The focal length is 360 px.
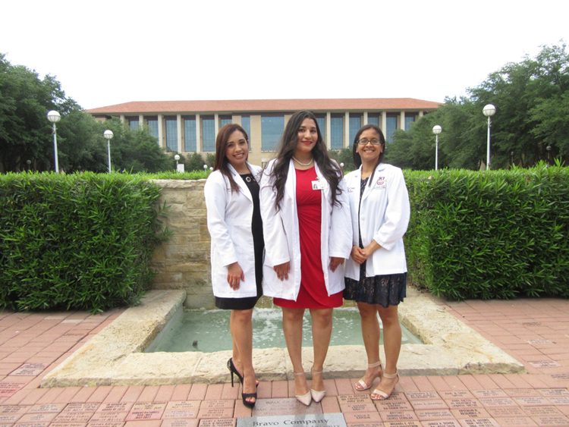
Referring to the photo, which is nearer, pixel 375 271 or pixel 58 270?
pixel 375 271

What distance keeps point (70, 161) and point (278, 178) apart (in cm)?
3175

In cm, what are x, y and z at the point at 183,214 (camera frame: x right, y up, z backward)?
(-138, -1, -488)

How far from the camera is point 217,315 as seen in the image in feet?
15.8

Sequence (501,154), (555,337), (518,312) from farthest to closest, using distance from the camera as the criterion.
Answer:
(501,154)
(518,312)
(555,337)

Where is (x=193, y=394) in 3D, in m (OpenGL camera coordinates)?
(-0.62, -1.25, -2.46)

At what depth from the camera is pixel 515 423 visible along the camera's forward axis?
2119 millimetres

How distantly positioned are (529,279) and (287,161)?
369 centimetres

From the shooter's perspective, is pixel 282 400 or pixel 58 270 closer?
pixel 282 400

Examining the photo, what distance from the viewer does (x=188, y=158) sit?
6116cm

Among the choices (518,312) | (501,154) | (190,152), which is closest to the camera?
(518,312)

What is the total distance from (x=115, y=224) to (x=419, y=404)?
3.39 m

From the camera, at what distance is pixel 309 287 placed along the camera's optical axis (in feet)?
7.54

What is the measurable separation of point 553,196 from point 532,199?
11.0 inches

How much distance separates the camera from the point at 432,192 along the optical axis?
4.26 m

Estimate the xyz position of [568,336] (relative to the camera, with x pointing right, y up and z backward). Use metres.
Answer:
(2.61, -1.13, -3.29)

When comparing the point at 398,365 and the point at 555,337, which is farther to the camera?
the point at 555,337

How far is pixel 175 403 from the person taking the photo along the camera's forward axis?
7.79 ft

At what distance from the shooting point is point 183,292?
4.84 meters

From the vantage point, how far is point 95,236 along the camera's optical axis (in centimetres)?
392

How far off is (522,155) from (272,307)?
26998 mm

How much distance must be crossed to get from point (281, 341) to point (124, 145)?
138 ft

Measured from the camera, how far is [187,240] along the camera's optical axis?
193 inches
